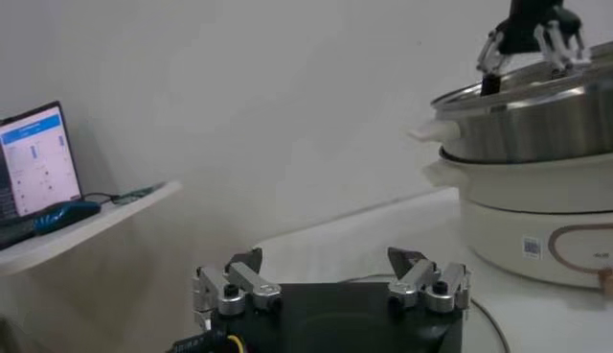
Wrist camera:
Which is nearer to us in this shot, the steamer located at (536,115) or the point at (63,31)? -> steamer located at (536,115)
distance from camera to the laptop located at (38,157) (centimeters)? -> 72.8
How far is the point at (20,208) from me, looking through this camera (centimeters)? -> 73.9
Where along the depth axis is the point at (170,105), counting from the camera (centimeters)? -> 74.0
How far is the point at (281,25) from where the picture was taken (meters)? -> 0.678
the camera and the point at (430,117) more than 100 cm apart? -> nope
